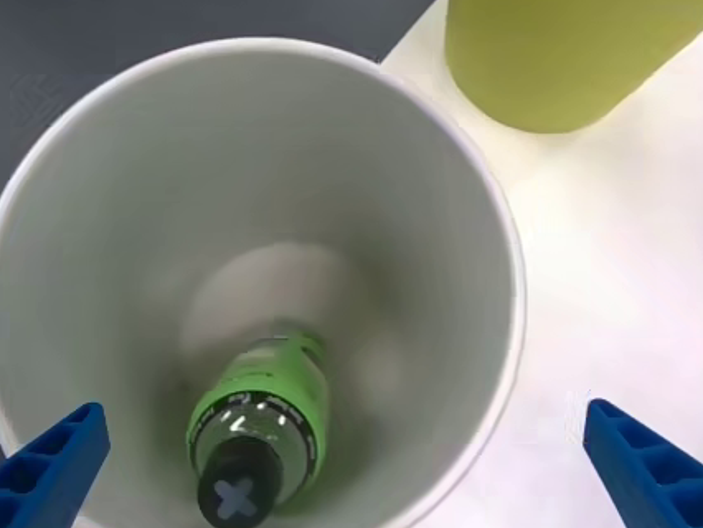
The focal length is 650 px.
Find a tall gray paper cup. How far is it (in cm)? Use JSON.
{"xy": [370, 167], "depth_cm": 33.4}
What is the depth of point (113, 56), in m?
1.392
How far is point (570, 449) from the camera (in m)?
0.447
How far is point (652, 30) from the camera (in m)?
0.359
